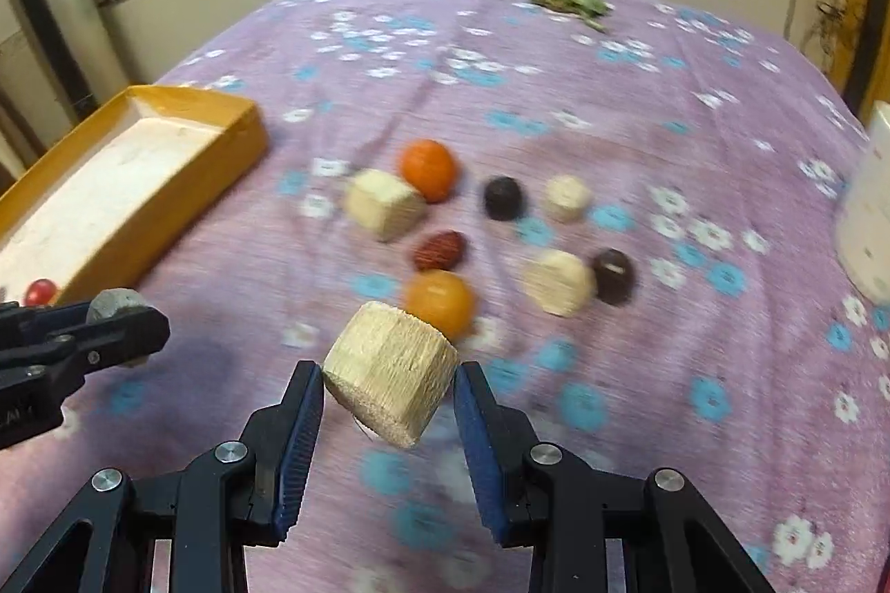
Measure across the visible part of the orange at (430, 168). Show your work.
Real size ≈ 3.5 cm
Endpoints: (406, 145), (452, 189)
Apparent size = √((452 - 406)² + (189 - 145)²) = 64 px
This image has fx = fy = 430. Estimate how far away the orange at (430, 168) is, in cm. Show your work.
Distance from the camera = focal length · real size / apparent size = 430 · 3.5 / 64 = 23.5 cm
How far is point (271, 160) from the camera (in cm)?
30.3
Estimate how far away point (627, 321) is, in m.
0.173
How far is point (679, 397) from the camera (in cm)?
14.5
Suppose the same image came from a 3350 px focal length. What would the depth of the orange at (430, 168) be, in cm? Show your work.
Distance from the camera = focal length · real size / apparent size = 3350 · 3.5 / 64 = 183.2 cm
